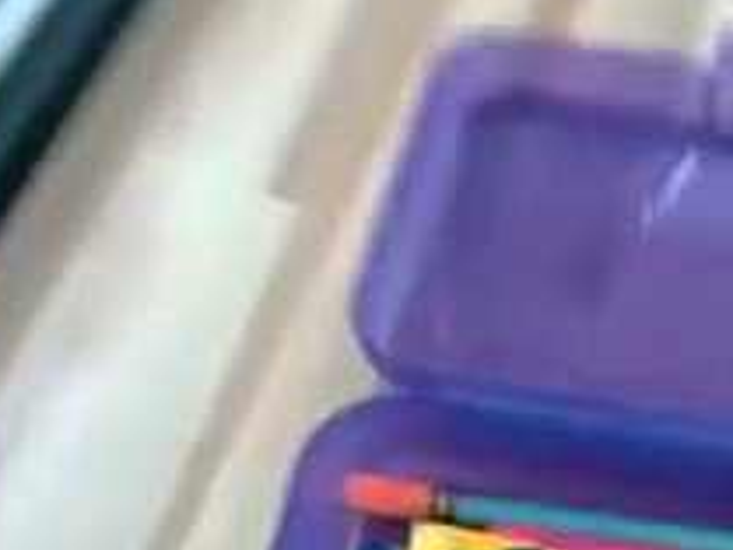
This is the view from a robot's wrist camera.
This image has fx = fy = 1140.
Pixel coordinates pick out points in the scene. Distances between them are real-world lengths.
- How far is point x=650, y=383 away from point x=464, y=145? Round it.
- 10 cm.
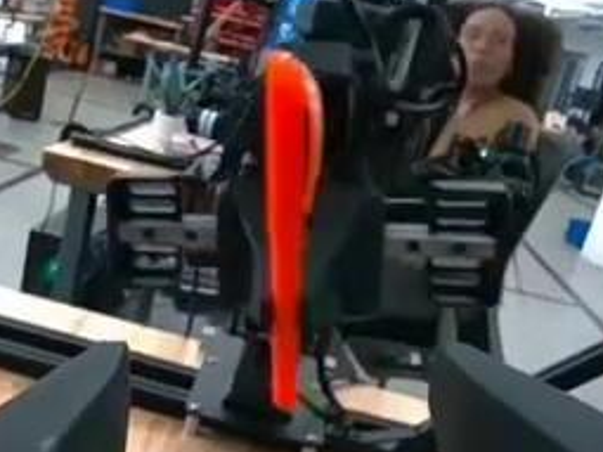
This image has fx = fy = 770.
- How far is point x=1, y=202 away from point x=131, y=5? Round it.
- 199 cm.
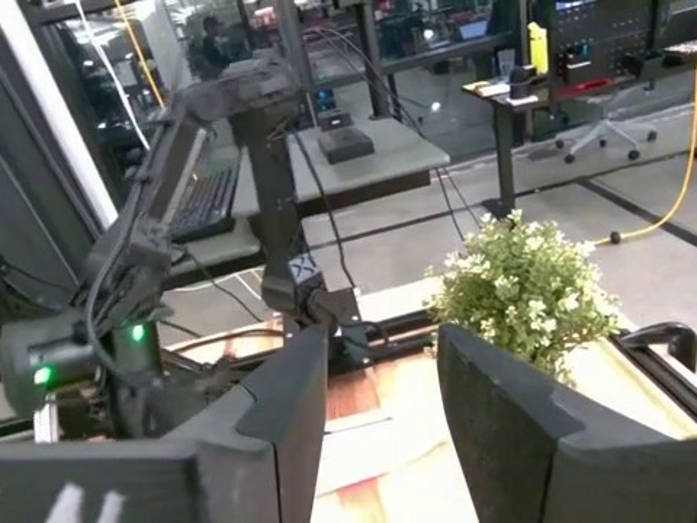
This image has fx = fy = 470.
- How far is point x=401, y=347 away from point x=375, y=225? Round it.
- 243 cm.
